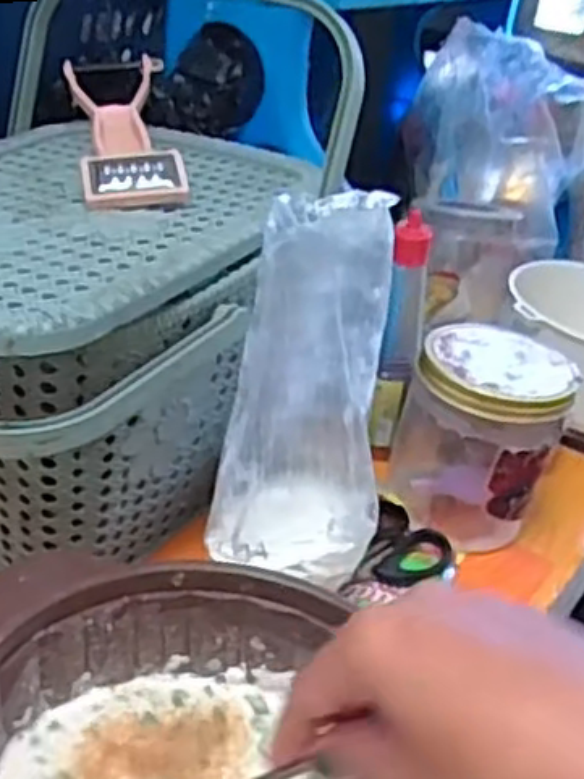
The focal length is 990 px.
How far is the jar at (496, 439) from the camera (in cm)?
60.3
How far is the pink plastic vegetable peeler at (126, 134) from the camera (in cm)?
61.5
